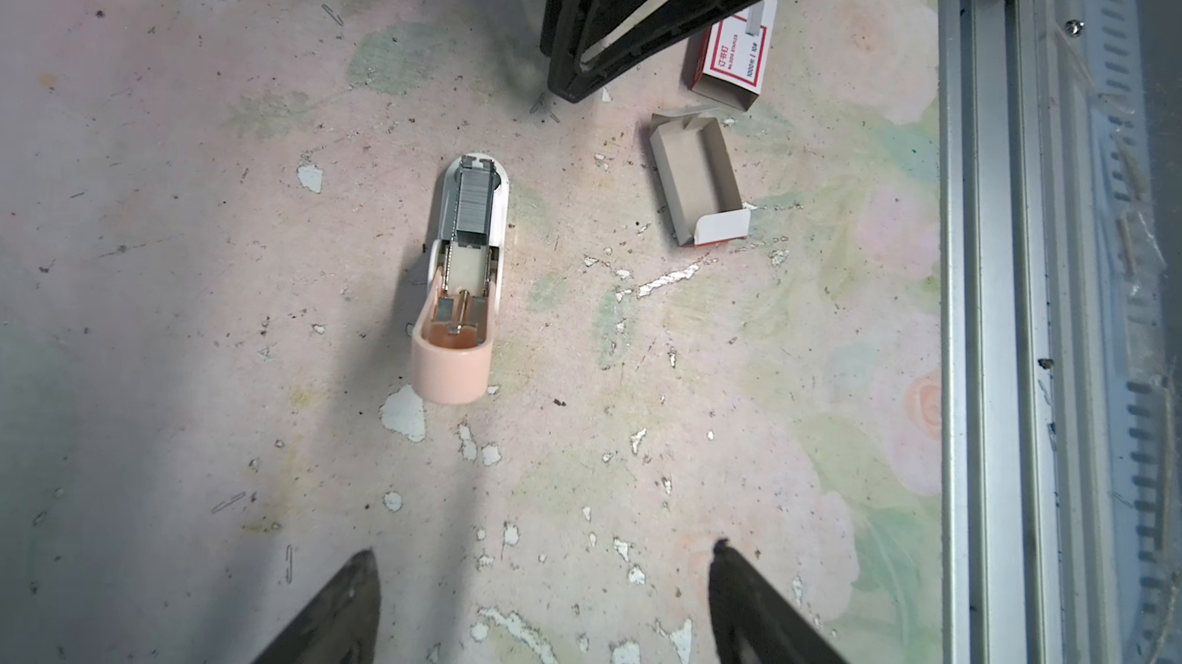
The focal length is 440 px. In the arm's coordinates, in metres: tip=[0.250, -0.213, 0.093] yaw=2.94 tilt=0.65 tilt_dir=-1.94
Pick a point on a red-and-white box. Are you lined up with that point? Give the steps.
Red-and-white box: pixel (734, 53)
Spot straight below the gripper: (511, 489)
Offset right in the picture ~ 0.105 m
Offset up in the picture ~ 0.183 m
Picture right, in the arm's axes = (cos(yaw), sin(yaw)) = (cos(2.94), sin(2.94)) = (-0.980, 0.200)
Picture up, in the arm's axes = (-sin(yaw), cos(yaw)) = (-0.200, -0.980)
Move = offset right * picture right + offset up * picture up = 0.105 * (-0.980, 0.200) + 0.183 * (-0.200, -0.980) = (-0.139, -0.158) m
New position = tip + move = (0.250, -0.213) + (-0.139, -0.158) = (0.111, -0.371) m
Distance to move = sqrt((-0.139)**2 + (-0.158)**2) = 0.210 m
Lined up (within 0.02 m)? 0.210 >= 0.02, so no
